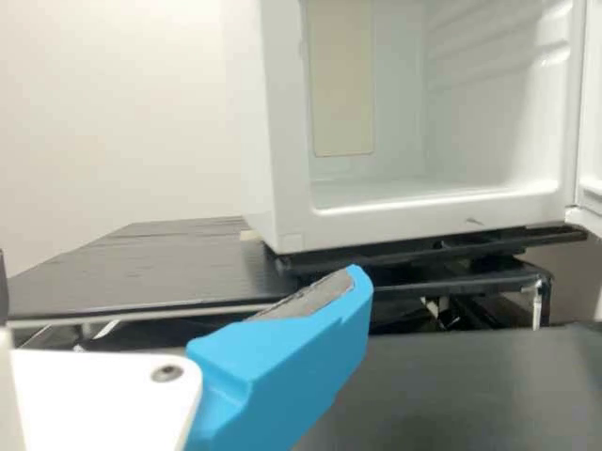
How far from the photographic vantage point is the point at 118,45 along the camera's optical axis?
797 millimetres

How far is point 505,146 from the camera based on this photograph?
0.512 metres

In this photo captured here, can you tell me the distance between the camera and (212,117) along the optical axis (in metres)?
0.832

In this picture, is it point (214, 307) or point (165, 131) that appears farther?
point (165, 131)

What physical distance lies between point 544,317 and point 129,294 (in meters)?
0.405

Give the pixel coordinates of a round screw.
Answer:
(167, 373)

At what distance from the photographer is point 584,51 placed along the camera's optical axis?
1.346 feet

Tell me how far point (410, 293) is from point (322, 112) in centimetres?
37.5

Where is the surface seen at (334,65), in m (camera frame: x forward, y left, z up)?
(0.659, -0.052, 0.247)

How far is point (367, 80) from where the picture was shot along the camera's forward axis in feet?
2.202

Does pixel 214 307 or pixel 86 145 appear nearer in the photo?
pixel 214 307

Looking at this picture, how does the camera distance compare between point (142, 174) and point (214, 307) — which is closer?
point (214, 307)

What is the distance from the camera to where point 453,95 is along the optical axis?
61.7 cm

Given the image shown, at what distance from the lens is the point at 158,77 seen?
0.811 m

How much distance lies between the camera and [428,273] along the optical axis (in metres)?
0.414

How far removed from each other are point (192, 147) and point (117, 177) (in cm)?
16.1

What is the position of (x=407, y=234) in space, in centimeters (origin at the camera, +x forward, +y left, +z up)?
(40.2, -10.1, -0.9)

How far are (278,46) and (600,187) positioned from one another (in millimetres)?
311
